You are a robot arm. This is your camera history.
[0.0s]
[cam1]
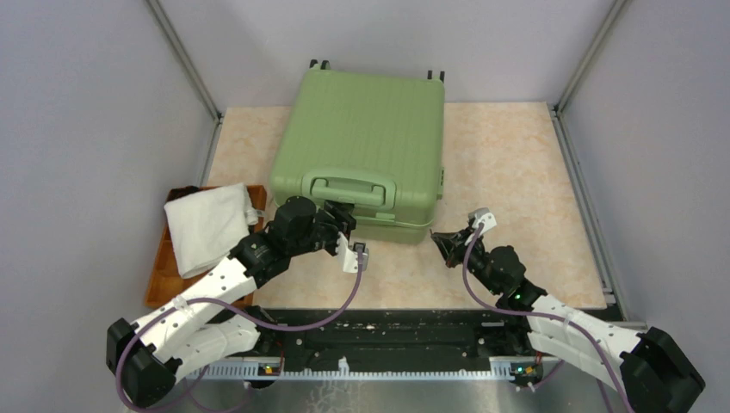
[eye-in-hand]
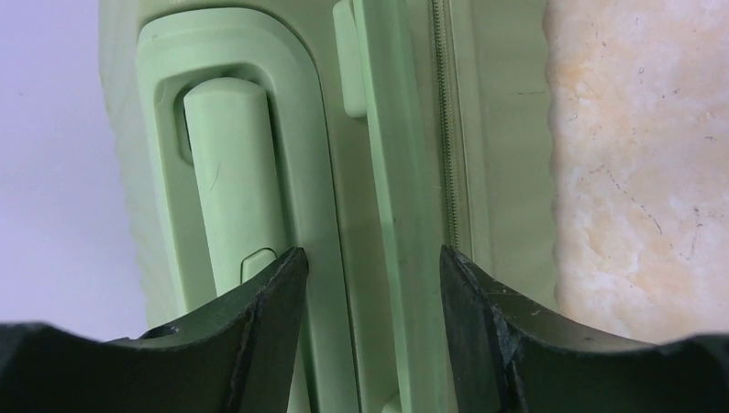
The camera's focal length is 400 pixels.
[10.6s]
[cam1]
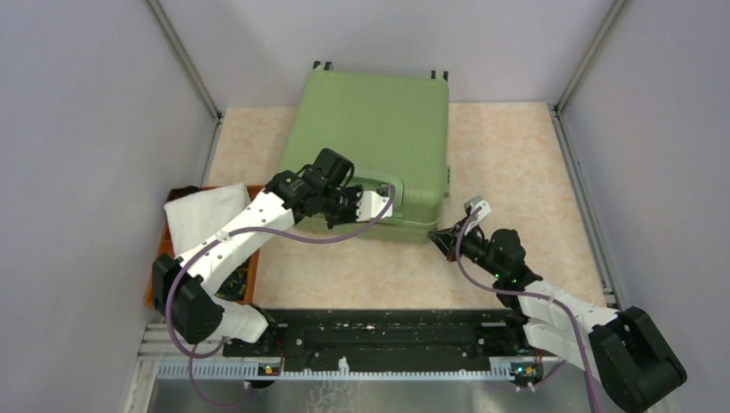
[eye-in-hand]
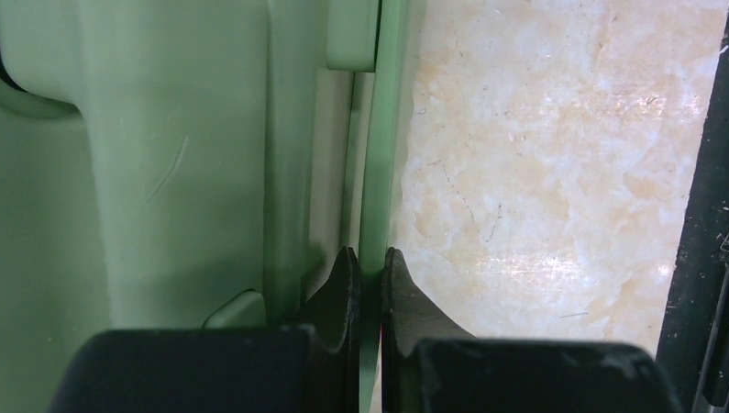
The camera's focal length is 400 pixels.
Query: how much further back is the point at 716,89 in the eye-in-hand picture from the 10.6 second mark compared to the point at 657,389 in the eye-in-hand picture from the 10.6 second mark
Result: 20.4 cm
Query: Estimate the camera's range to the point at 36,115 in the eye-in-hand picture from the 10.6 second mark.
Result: 8.5 cm
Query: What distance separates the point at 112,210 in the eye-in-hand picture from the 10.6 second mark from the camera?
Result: 7.9 cm
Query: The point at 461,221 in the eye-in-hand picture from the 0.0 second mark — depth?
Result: 19.9 cm
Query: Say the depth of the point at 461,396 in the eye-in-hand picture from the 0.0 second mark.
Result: 11.2 cm
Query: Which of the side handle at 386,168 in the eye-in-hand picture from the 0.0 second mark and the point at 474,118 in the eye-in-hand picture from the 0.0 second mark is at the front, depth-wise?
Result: the side handle at 386,168 in the eye-in-hand picture from the 0.0 second mark
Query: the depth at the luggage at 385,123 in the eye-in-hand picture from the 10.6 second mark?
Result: 11.6 cm
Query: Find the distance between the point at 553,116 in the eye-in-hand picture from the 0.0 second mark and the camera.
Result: 27.5 cm
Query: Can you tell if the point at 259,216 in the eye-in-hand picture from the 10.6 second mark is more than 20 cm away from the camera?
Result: no
